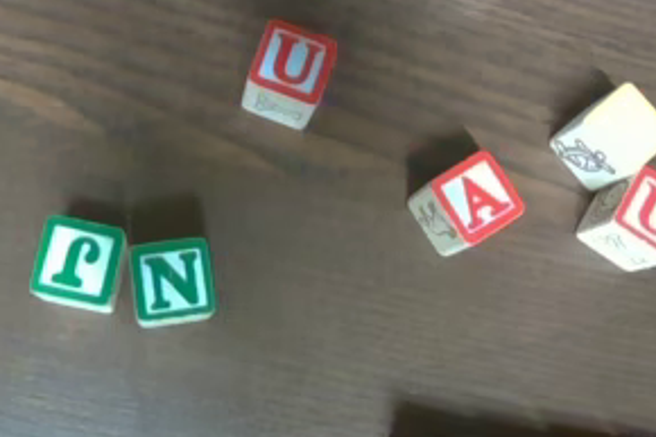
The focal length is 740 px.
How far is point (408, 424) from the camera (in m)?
0.30
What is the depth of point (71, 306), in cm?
29.8
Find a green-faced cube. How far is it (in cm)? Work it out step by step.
Position in the image: (80, 250)
Edge pixels: (70, 304), (89, 222)
Span in the image = √((89 - 70)² + (304 - 222)²) = 84 px
Actual span ≈ 3.1 cm
Distance from the camera = focal length · actual span / span in the image = 740 · 3.1 / 84 = 27.3 cm
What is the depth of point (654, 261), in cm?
30.0
